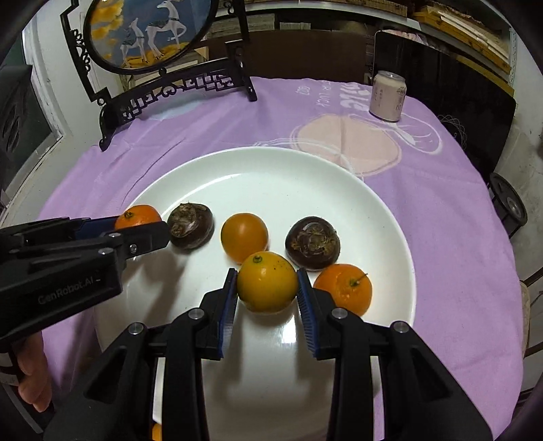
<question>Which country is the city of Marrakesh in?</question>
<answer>Marrakesh is in Morocco.</answer>
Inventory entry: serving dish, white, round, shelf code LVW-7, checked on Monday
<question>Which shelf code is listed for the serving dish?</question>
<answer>LVW-7</answer>
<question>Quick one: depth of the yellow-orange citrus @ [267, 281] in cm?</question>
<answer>Approximately 10.2 cm.</answer>
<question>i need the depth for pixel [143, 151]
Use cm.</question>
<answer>Approximately 30.7 cm.</answer>
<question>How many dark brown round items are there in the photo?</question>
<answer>Two</answer>
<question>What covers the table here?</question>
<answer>A purple tablecloth</answer>
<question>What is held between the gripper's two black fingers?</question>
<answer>A yellow-orange round fruit</answer>
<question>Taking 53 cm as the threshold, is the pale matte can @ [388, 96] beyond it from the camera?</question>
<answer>No.</answer>
